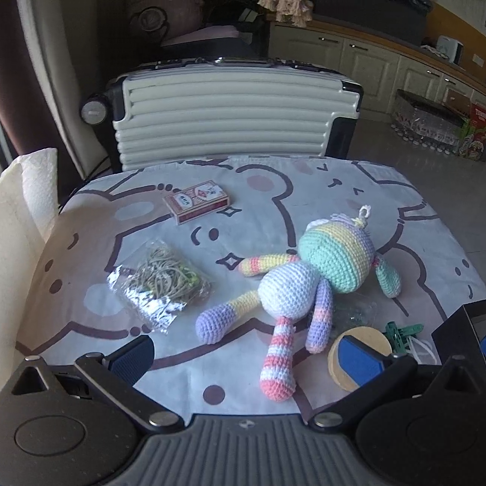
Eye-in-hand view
[request] How long is the red card box @ 196,200 in actual size (inches)?
[reply] 3.4
[request] Seen from the camera, which is farther off, the cream suitcase @ 224,112 or the pastel crocheted doll @ 295,284?
[reply] cream suitcase
[request] what is distance of the red card box @ 196,200 to the camera
Answer in inches.
[reply] 16.0
